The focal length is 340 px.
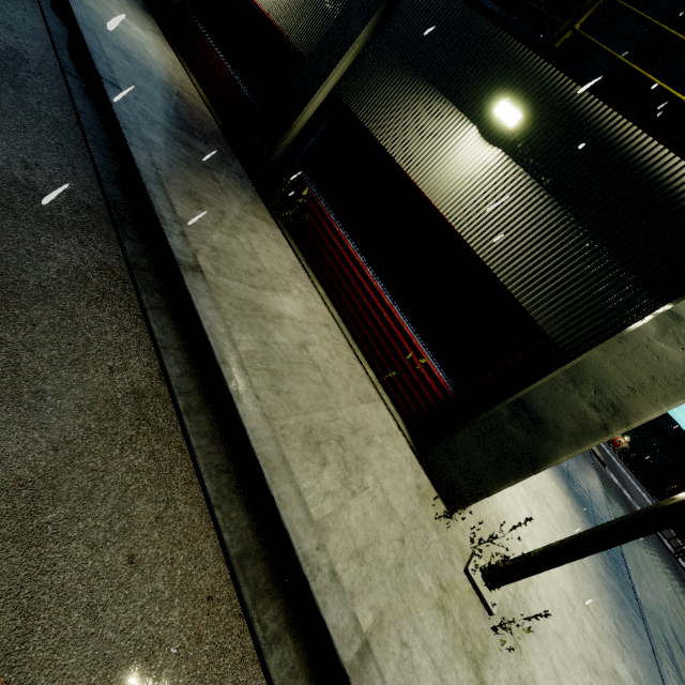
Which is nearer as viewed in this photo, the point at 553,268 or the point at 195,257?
the point at 195,257

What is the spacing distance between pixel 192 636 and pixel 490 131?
6958 mm

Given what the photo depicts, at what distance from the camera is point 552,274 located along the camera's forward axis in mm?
4836

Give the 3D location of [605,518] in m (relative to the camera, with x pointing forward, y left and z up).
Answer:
(13.41, -10.29, -6.90)

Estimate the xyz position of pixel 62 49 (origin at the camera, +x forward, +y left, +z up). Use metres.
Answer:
(5.48, 4.48, 4.68)

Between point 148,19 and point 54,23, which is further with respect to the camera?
point 148,19

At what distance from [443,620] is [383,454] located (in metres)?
1.78

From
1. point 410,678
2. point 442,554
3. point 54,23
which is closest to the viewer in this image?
point 410,678

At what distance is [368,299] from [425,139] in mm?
2940

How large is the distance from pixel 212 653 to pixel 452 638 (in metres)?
2.45

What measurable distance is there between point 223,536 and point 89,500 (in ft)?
3.09

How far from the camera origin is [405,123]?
6.25 metres

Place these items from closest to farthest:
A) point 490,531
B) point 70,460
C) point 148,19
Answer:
point 70,460, point 490,531, point 148,19

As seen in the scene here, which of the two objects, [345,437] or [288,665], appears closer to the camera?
[288,665]

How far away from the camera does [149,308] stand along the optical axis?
3.44 m

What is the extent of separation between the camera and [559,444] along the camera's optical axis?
14.7ft

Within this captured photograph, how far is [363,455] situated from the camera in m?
4.21

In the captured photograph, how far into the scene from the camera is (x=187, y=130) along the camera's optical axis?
6.73 m

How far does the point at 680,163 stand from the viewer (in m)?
4.18

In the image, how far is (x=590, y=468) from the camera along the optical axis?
19906 millimetres

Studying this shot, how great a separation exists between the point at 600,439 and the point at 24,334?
19.5ft

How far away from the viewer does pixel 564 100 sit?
16.1ft

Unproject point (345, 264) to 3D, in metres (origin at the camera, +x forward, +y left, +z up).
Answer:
(6.75, -0.05, 1.53)
